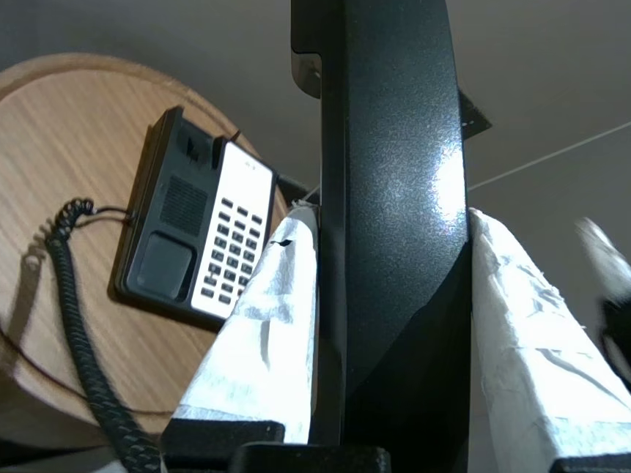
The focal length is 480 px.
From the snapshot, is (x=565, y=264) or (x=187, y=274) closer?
(x=187, y=274)

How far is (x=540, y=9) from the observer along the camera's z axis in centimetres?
64.3

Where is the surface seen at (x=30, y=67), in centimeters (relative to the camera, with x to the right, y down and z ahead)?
(-26.4, -15.7, 46.0)

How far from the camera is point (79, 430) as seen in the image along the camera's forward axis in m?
0.399

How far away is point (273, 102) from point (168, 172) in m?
0.325

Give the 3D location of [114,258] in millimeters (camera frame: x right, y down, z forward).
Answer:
(-186, 22, 455)

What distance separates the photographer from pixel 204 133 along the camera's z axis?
21.09 inches

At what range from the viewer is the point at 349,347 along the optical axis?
97 millimetres

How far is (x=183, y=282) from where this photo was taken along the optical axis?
47.5 centimetres

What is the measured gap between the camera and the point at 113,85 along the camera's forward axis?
0.526 metres

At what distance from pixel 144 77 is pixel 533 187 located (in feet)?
2.700

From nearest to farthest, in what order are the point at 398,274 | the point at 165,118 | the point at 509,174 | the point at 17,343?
1. the point at 398,274
2. the point at 17,343
3. the point at 165,118
4. the point at 509,174

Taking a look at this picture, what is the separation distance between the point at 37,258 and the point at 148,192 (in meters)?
0.112

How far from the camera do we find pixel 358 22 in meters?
0.116

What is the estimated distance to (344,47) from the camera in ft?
0.373

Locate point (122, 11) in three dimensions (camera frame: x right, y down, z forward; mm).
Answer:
(-229, -269, 586)

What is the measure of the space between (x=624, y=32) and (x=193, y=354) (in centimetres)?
76.6

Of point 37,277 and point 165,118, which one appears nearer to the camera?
point 37,277

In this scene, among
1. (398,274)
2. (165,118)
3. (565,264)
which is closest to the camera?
(398,274)

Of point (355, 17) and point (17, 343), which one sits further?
point (17, 343)

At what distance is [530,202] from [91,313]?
0.906m

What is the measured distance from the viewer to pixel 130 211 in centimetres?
48.3

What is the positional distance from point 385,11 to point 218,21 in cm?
55.8
